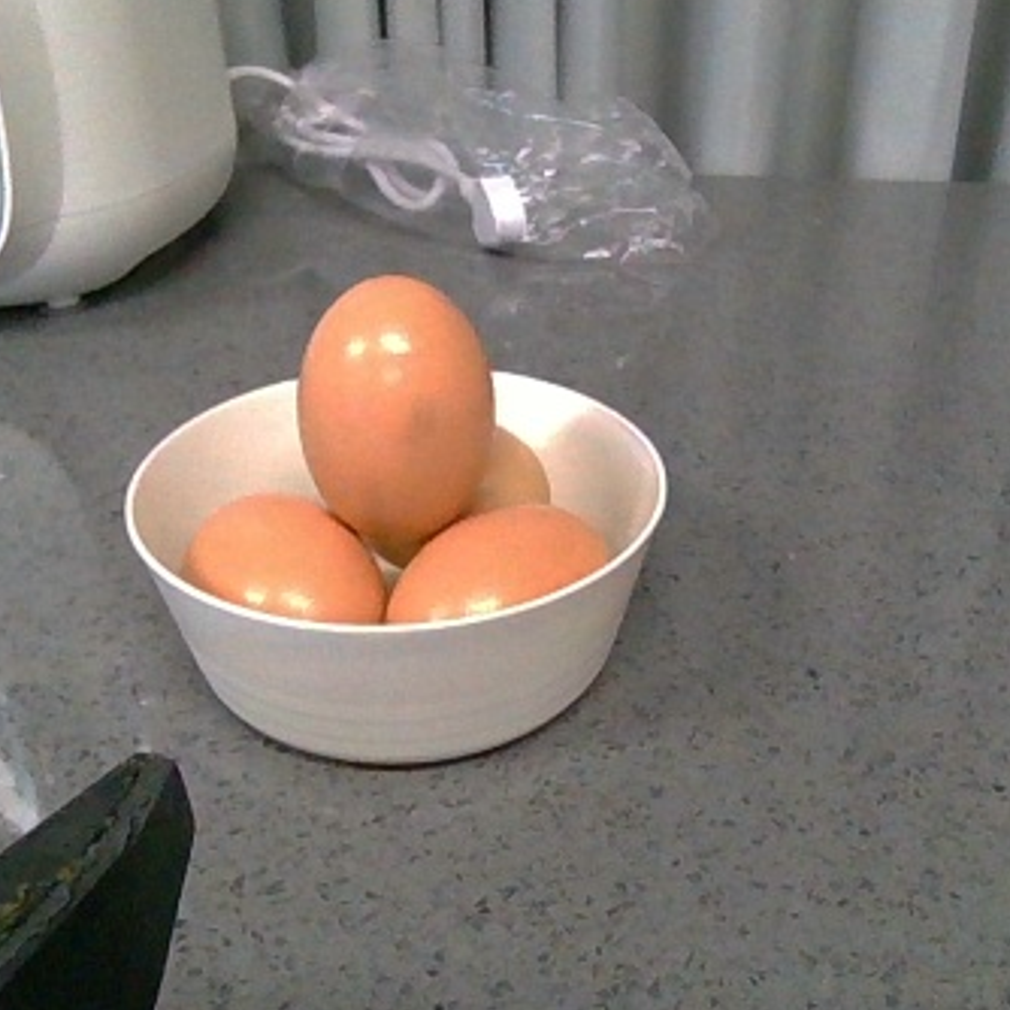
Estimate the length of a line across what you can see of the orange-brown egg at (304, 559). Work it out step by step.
True size: about 4.0 cm
Edge pixels: (194, 537), (378, 574)
Size in pixels = sqrt((378 - 194)^2 + (574 - 537)^2) = 188 px
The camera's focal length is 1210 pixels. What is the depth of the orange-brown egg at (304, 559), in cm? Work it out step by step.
Depth = focal length * true size / size in pixels = 1210 * 4.0 / 188 = 25.7 cm
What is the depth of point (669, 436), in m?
0.394
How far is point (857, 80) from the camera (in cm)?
68.1
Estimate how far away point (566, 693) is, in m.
0.262
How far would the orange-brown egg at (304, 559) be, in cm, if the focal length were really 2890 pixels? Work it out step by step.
Depth = focal length * true size / size in pixels = 2890 * 4.0 / 188 = 61.5 cm
